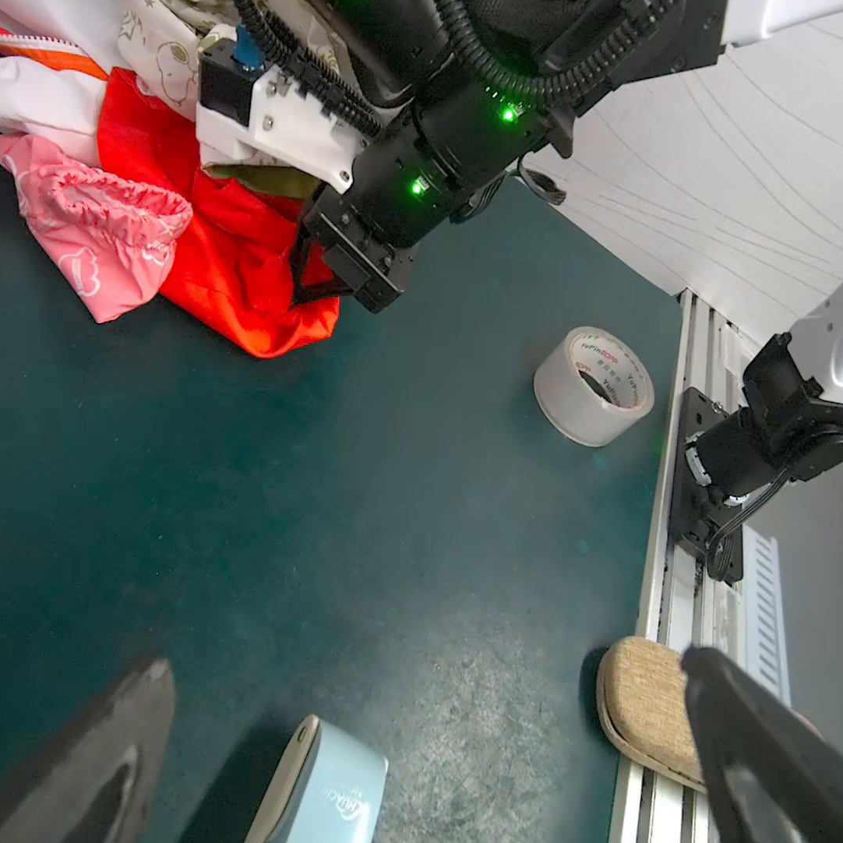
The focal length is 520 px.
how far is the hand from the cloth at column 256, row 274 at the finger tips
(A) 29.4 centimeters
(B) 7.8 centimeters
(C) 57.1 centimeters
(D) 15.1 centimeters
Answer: (A) 29.4 centimeters
